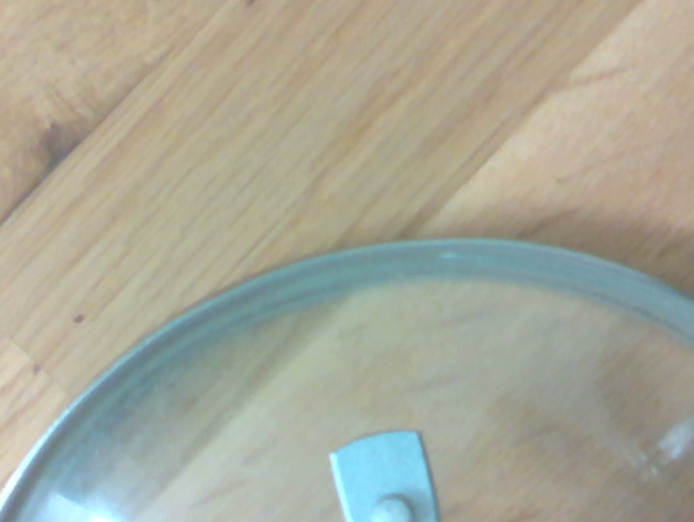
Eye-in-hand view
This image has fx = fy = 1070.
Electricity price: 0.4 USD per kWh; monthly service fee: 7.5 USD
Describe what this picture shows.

A clear glass lid with a metal rim and a metal bracket near its middle lies on a wooden surface, partly out of view.

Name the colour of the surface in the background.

Light brown

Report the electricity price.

0.4 USD per kWh

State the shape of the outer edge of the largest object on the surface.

Curved, like a circle

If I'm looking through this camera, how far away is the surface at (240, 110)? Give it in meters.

0.182 m

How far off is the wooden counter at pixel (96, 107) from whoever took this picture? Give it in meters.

0.182 m

